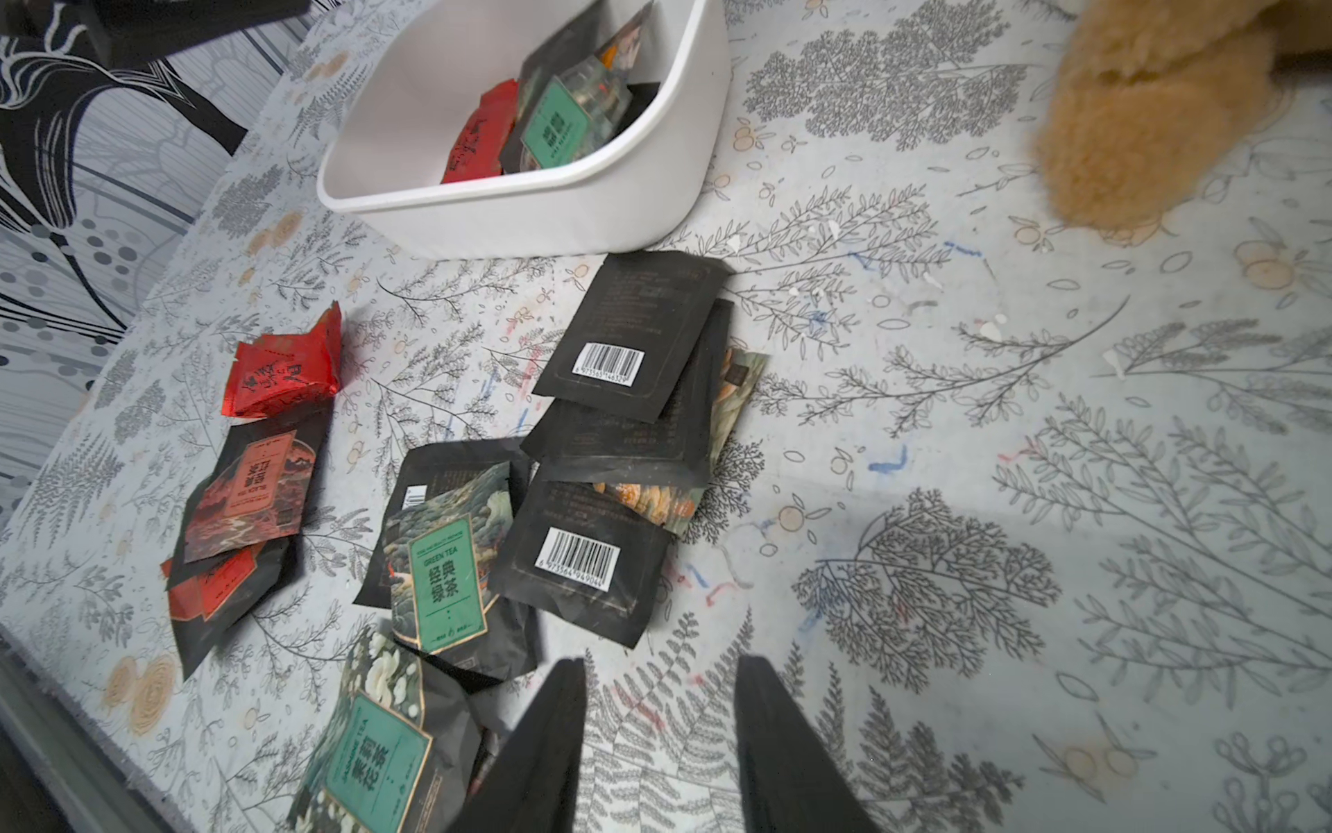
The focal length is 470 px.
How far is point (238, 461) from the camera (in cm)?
29.9
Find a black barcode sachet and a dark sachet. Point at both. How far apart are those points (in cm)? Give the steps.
Black barcode sachet: at (576, 557), depth ≈ 19.2 cm
Dark sachet: at (626, 345), depth ≈ 21.4 cm
Gap in the image plane ≈ 8.6 cm
Depth gap = 21.4 − 19.2 = 2.2 cm
Total distance = √(gap in the image plane² + depth gap²) = √(8.6² + 2.2²) = 8.9 cm
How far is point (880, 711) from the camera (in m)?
0.145
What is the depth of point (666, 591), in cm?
18.4
